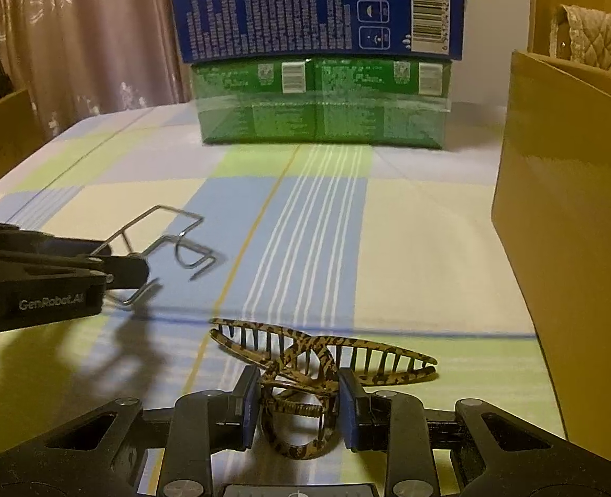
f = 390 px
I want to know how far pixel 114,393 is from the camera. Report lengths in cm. 17.1
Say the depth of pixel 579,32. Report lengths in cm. 38.6
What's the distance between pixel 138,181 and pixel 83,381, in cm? 24.1
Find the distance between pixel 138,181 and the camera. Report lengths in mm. 368
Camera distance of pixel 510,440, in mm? 71
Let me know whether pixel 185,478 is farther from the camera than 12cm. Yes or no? No.
